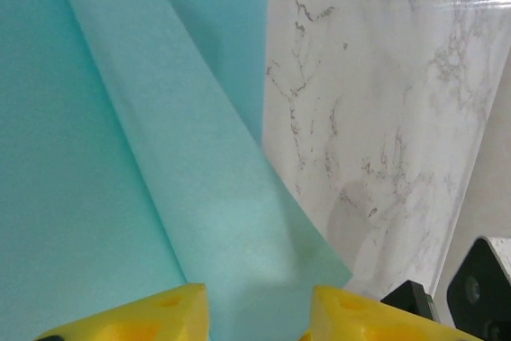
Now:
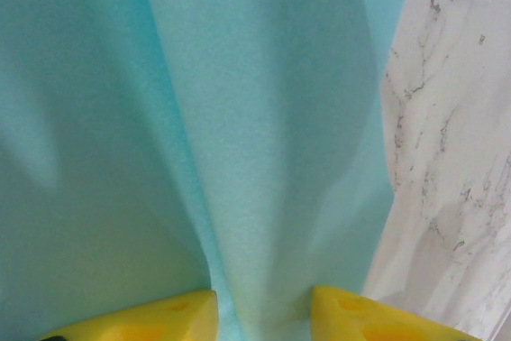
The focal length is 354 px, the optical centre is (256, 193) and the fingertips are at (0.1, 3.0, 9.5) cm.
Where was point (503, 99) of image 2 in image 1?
[378, 89]
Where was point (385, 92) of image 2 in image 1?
[274, 93]
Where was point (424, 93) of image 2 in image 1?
[307, 90]
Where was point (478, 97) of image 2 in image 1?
[355, 89]
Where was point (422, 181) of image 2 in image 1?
[324, 160]
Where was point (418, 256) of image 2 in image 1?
[336, 223]
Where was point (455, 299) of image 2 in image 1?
[383, 261]
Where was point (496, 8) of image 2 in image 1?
[350, 22]
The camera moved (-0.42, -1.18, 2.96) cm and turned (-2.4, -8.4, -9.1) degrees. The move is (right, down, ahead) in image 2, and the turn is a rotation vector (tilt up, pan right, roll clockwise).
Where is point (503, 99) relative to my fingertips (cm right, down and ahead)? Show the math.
Match in image 1: (378, 89)
Lens distortion: small
With the camera's turn undone = (378, 89) rotated by (2.4, 8.4, 9.1) degrees = (459, 92)
Parallax in x = 459 - 503 = -44 px
Pixels from centre = 459 - 256 = 203 px
Depth = (focal length * move right - pixels from centre * move ahead) / parallax = (354 * (-0.42) - 203 * 2.96) / (-44) = (-148.68 - 600.88) / (-44) = -749.56 / (-44) = 17.0 cm
Right of the camera ≈ 12.0 cm
Down from the camera ≈ -4.6 cm
Offset = (right, down, depth) - fingertips = (12.0, -4.6, 17.0) - (0.1, 3.0, 9.5) = (11.9, -7.6, 7.5) cm
Between the fingers? no
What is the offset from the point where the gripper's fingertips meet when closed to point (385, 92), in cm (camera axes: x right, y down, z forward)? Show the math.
Match in image 1: (274, 93)
Lens distortion: small
With the camera's turn undone = (274, 93) rotated by (2.4, 8.4, 9.1) degrees = (345, 83)
Parallax in x = 345 - 385 = -40 px
Pixels from centre = 345 - 256 = 89 px
Depth = (focal length * move right - pixels from centre * move ahead) / parallax = (354 * (-0.42) - 89 * 2.96) / (-40) = (-148.68 - 263.44) / (-40) = -412.12 / (-40) = 10.3 cm
Right of the camera = (x - centre x) * depth / focal length = (385 - 256) * 10.3 / 354 = 3.8 cm
Down from the camera = (y - centre y) * depth / focal length = (92 - 193) * 10.3 / 354 = -2.9 cm
Offset = (right, down, depth) - fingertips = (3.8, -2.9, 10.3) - (0.1, 3.0, 9.5) = (3.7, -5.9, 0.8) cm
Between the fingers? no
